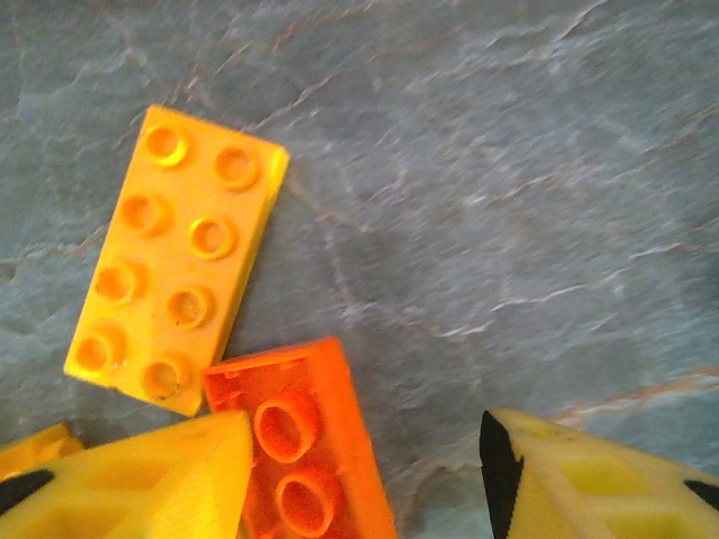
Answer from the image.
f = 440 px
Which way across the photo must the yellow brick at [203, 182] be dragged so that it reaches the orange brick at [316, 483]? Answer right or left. right
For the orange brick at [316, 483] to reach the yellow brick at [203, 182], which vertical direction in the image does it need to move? up
